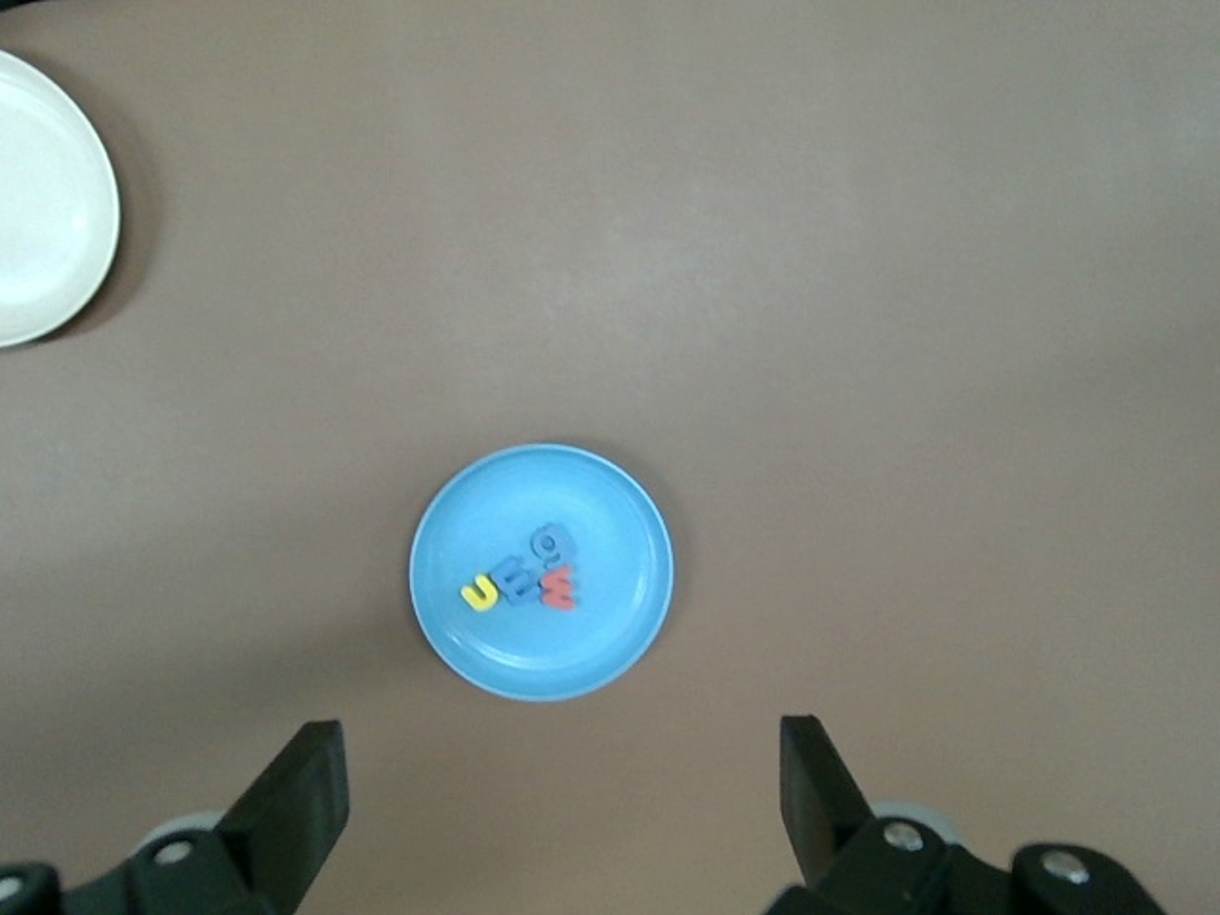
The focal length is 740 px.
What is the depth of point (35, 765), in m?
0.564
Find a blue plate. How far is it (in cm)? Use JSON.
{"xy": [540, 553], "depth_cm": 57.2}
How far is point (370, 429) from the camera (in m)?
0.556
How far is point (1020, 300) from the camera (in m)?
0.587
